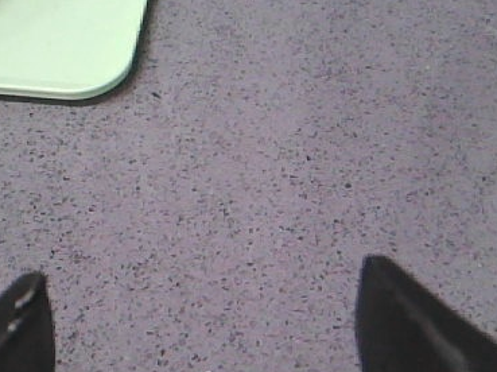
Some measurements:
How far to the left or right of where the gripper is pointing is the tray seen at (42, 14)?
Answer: 4 in to the left.
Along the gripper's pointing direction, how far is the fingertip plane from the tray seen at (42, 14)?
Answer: About 14 in.
